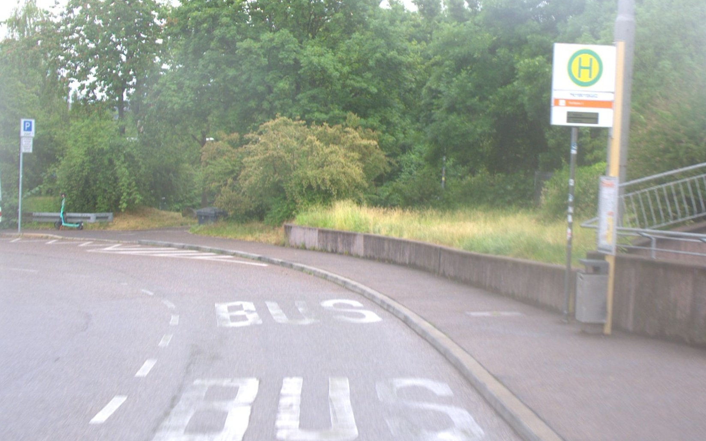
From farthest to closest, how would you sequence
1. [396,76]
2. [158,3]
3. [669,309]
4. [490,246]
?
[158,3]
[396,76]
[490,246]
[669,309]

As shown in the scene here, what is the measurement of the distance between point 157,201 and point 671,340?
43.7m

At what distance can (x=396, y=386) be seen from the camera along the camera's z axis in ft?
42.8

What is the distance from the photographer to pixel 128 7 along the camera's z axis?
51.0 m

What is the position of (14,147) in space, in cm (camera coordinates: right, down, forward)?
(-1216, -259, 5260)

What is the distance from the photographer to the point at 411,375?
1407 cm

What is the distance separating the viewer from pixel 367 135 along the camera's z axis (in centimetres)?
4137

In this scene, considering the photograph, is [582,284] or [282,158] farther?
[282,158]

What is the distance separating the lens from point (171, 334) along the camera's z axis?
18330mm

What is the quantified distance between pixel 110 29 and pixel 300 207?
540 inches

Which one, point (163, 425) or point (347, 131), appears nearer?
point (163, 425)

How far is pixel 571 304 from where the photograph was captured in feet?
65.1

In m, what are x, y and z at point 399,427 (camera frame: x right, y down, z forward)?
(0.34, 1.52, 10.82)

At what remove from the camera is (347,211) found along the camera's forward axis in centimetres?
3646

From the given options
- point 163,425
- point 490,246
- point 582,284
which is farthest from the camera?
point 490,246

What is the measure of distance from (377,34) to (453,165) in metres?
7.37

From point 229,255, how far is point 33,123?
1440cm

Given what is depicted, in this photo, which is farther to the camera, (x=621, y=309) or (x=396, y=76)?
(x=396, y=76)

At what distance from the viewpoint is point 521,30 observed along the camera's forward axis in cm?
5090

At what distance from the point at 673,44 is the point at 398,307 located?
69.0 ft

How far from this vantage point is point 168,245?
40.1 metres

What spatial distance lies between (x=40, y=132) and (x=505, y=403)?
38.5 metres

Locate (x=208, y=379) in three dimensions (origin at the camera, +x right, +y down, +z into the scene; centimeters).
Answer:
(-135, 147, 1366)
